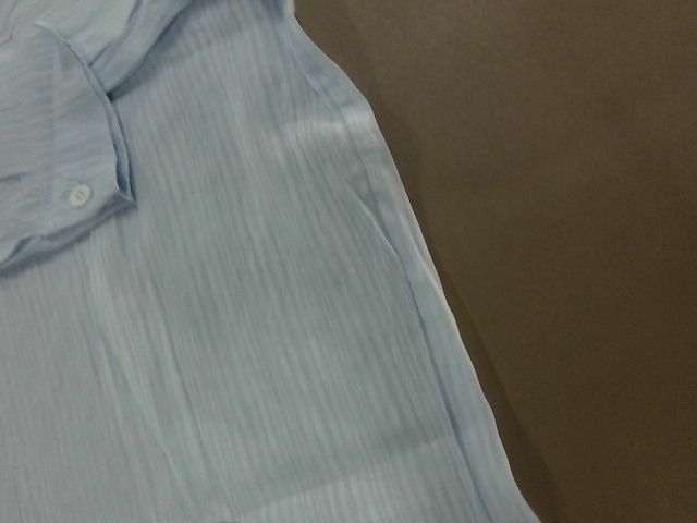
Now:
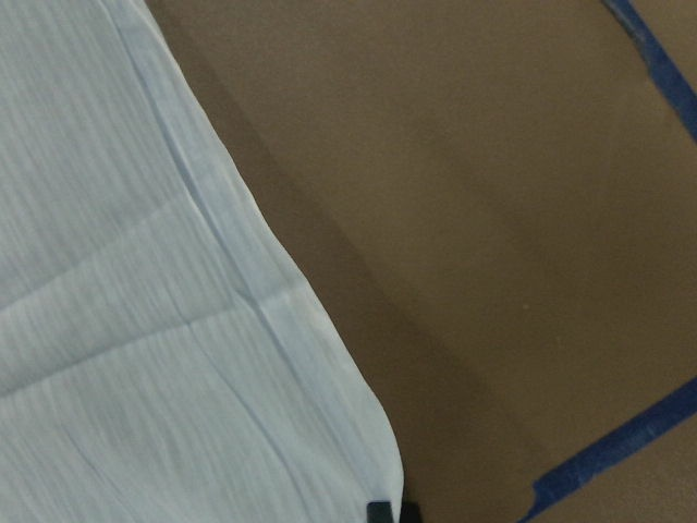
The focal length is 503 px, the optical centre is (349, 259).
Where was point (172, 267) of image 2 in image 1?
[431, 501]
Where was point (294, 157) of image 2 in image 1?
[558, 427]
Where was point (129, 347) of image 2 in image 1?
out of view
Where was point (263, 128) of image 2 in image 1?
[531, 393]
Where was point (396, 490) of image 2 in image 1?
out of view
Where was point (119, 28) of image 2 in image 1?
[409, 278]
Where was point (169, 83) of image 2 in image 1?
[448, 334]
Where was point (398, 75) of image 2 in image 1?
[676, 370]
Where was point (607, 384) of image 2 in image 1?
out of view
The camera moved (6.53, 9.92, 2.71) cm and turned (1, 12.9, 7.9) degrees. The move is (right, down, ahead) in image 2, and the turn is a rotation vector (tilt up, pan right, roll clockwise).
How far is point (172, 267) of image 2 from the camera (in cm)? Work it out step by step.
In image 1: (431, 501)
Lens distortion: small
Without the rotation = (431, 501) rotated by (-1, -12.9, -7.9) degrees = (350, 502)
Disparity in y = 502 - 267 = 235 px
Pixels from centre = 502 - 259 = 243 px
Depth = (focal length * move down - pixels from centre * move ahead) / disparity = (503 * 9.92 - 243 * 2.71) / 235 = (4989.76 - 658.53) / 235 = 4331.23 / 235 = 18.4 cm
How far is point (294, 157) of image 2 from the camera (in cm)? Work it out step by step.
In image 1: (558, 427)
Lens distortion: small
Without the rotation = (558, 427) rotated by (-1, -12.9, -7.9) degrees = (456, 404)
Disparity in y = 404 - 157 = 247 px
Pixels from centre = 404 - 259 = 145 px
Depth = (focal length * move down - pixels from centre * move ahead) / disparity = (503 * 9.92 - 145 * 2.71) / 247 = (4989.76 - 392.95) / 247 = 4596.81 / 247 = 18.6 cm
